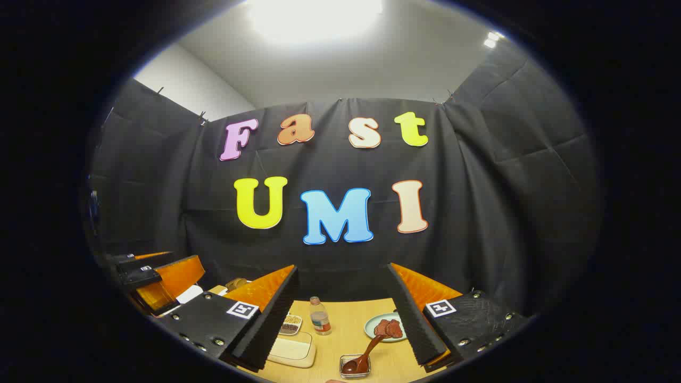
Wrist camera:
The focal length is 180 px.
The distance from the point at <344, 114> to the bottle at <320, 315> is 49.6in.
The bottle at <320, 315> appears at a camera distance of 17.0in.
The distance from the camera to the point at <344, 114> exceeds that to the point at <272, 253> by 9.1in.
The distance between the lens and the point at <459, 127> is 36.1in.
Out of the point at <274, 139> and the point at <444, 241>, the one further from the camera is the point at <274, 139>.
The photo places the point at <382, 146> at a depth of 39.5in.
